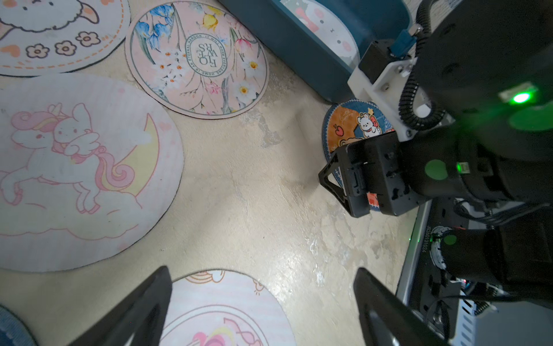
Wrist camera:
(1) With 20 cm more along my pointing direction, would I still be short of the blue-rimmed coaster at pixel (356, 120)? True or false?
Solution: true
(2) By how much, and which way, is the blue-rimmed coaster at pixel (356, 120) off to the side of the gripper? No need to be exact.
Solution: Probably 14 cm to the right.
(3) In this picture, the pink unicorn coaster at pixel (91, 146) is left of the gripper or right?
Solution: That's left.
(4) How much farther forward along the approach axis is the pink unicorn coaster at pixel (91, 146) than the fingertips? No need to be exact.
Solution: 11 cm in the pointing direction.
